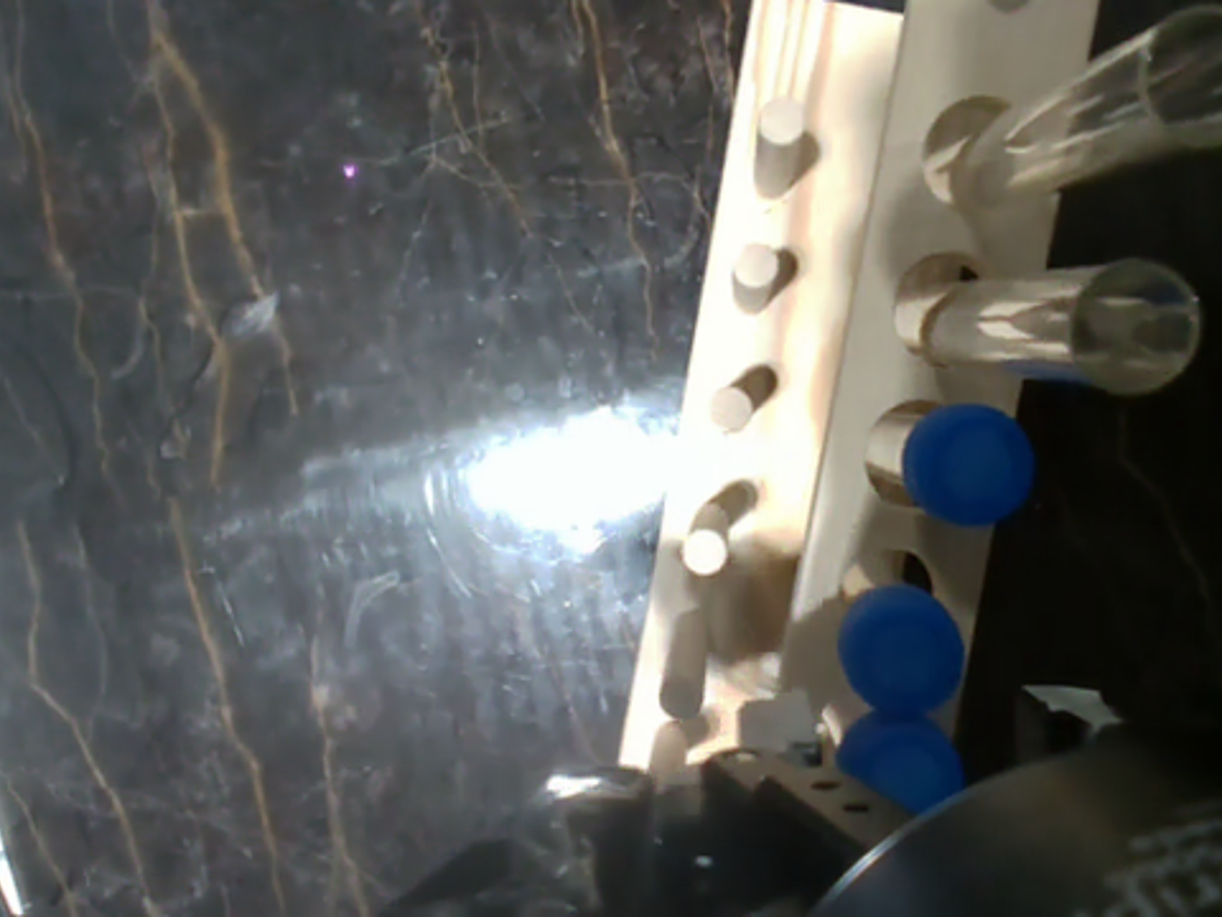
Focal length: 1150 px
Do you know how wide the blue cap at (968, 454) is (millimetres)? A rough figure will do. Answer in JSON.
Answer:
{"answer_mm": 21}
Ranking the blue cap at (968, 454) and the test tube at (1093, 327) by distance from the camera, which comes out farther? Answer in JSON.
Answer:
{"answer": "blue cap"}
Measure how far the test tube at (1093, 327) and the blue cap at (968, 454) are from each other. I need it in millimetres. A rough figure will do. Answer in JSON.
Answer:
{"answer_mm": 52}
